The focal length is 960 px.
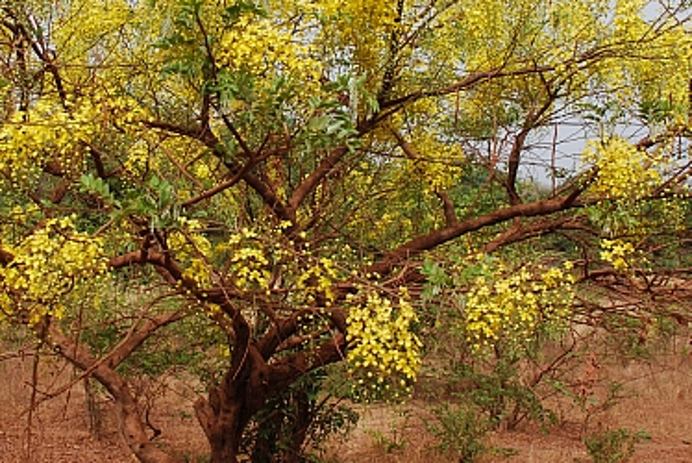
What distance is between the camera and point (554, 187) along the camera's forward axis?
5.95m

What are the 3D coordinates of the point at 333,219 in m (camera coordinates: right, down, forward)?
(-0.08, -0.08, 6.42)

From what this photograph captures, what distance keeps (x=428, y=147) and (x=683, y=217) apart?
162 centimetres

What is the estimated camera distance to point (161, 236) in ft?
13.7

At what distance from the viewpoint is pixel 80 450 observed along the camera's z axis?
11370 mm

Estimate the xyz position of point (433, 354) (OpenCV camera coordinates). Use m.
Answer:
(0.76, 1.07, 8.60)

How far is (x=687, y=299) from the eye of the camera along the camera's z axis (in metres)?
5.01

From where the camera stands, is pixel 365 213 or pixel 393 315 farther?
pixel 365 213

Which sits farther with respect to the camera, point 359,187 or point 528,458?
point 528,458

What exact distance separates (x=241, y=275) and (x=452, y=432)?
4436mm

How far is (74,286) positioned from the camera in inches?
170

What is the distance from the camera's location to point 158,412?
12231 millimetres

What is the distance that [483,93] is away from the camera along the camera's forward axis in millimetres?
5956

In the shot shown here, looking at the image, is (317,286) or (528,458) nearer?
(317,286)

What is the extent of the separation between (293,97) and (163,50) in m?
0.97

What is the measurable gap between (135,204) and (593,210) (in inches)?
92.4

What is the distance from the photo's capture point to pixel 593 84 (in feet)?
19.9

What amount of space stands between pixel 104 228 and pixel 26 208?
1.40 metres

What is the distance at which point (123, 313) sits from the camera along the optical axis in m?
6.39

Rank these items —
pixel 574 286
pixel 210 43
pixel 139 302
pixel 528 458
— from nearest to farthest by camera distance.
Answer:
1. pixel 210 43
2. pixel 574 286
3. pixel 139 302
4. pixel 528 458

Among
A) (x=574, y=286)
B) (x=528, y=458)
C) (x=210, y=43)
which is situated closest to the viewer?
(x=210, y=43)

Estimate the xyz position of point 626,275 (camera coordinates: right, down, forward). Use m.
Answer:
(1.38, 0.21, 4.93)

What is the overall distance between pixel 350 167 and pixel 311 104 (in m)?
1.80
